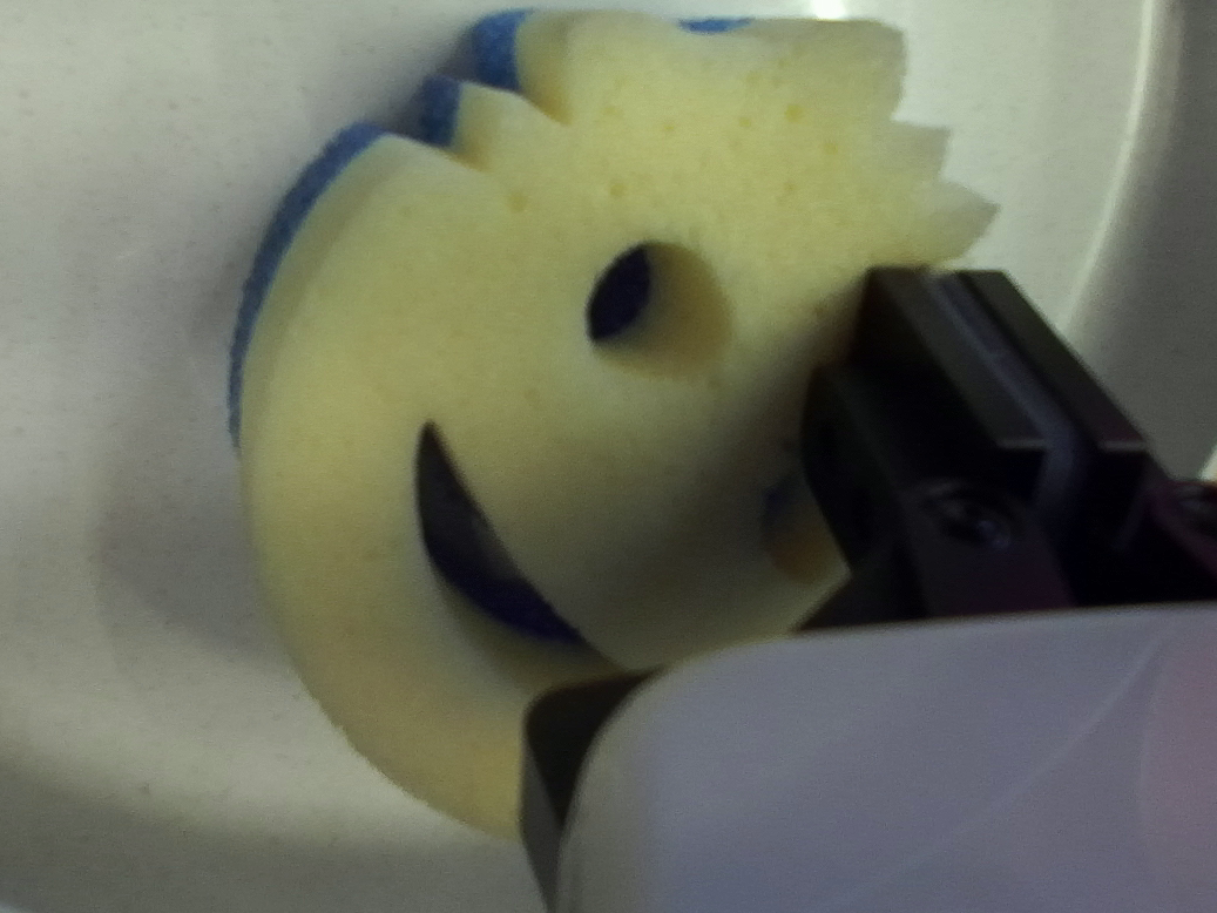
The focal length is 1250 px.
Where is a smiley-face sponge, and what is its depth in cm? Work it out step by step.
Pixel: (550, 293)
Edge pixels: (268, 596), (906, 125)
Size in the image = √((906 − 268)² + (596 − 125)²) = 793 px
True size ≈ 9.1 cm
Distance = focal length × true size / size in the image = 1250 × 9.1 / 793 = 14.3 cm
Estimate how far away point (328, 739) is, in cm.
19.2
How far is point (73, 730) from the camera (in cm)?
18.1
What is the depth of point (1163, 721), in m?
0.072
